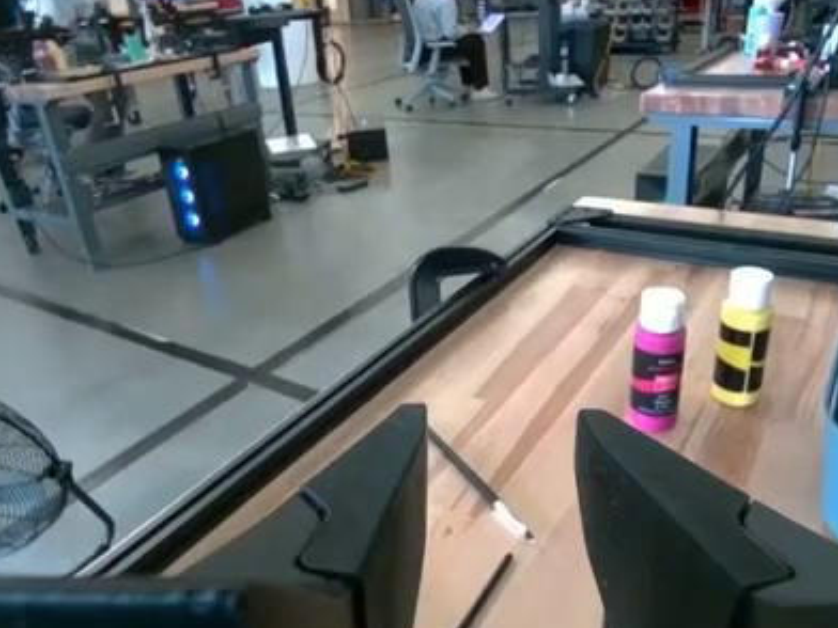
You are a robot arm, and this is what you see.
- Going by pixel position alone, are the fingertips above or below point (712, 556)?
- Above
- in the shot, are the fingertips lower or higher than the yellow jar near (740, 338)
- Lower
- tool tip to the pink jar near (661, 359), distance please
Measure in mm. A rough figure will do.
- Roughly 372mm
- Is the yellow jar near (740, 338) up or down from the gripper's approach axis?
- Down
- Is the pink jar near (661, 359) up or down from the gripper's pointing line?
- Down
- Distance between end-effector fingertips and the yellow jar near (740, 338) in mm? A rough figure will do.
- Roughly 418mm
